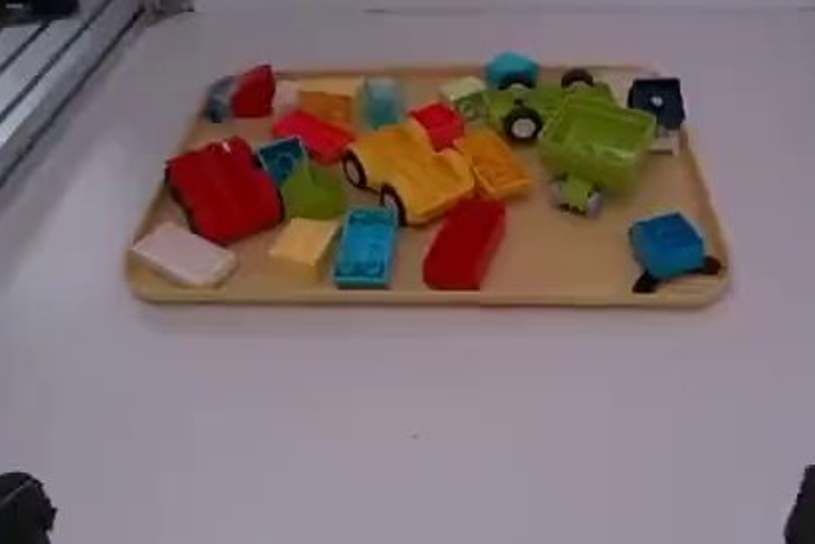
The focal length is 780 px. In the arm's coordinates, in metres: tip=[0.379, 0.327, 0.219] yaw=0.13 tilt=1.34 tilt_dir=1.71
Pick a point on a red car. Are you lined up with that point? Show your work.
Red car: at (223, 191)
Spot straight below the gripper: below the image
Offset right in the image ≈ -0.141 m
Offset up in the image ≈ 0.362 m
Image right, in the arm's axes = (cos(yaw), sin(yaw)) = (cos(0.13), sin(0.13)) = (0.992, 0.130)
Image up, in the arm's axes = (-sin(yaw), cos(yaw)) = (-0.130, 0.992)
Move = offset right × image right + offset up × image up = -0.141 × (0.992, 0.130) + 0.362 × (-0.130, 0.992) = (-0.187, 0.341) m
Goal = tip + move = (0.379, 0.327) + (-0.187, 0.341) = (0.192, 0.668) m
Distance to move = √((-0.187)² + 0.341²) = 0.389 m
Lined up (within 0.02 m)? 0.389 ≥ 0.02, so no
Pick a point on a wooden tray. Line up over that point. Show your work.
Wooden tray: at (615, 292)
Spot straight below the gripper: below the image
Offset right in the image ≈ 0.106 m
Offset up in the image ≈ 0.285 m
Image right, in the arm's axes = (cos(yaw), sin(yaw)) = (cos(0.13), sin(0.13)) = (0.992, 0.130)
Image up, in the arm's axes = (-sin(yaw), cos(yaw)) = (-0.130, 0.992)
Move = offset right × image right + offset up × image up = 0.106 × (0.992, 0.130) + 0.285 × (-0.130, 0.992) = (0.068, 0.296) m
Goal = tip + move = (0.379, 0.327) + (0.068, 0.296) = (0.447, 0.623) m
Distance to move = √(0.068² + 0.296²) = 0.304 m
Already lined up (within 0.02 m)? 0.304 ≥ 0.02, so no
